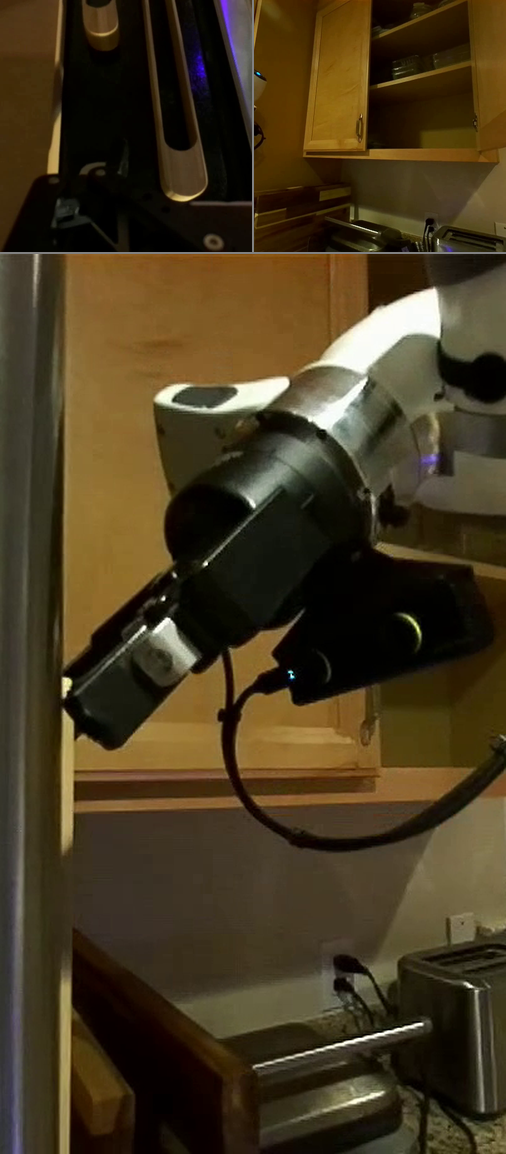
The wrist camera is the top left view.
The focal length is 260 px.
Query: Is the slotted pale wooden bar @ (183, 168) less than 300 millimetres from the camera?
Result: Yes
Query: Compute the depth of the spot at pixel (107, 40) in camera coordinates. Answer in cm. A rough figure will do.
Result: 19 centimetres
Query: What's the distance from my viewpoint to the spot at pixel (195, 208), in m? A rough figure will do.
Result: 0.09 metres
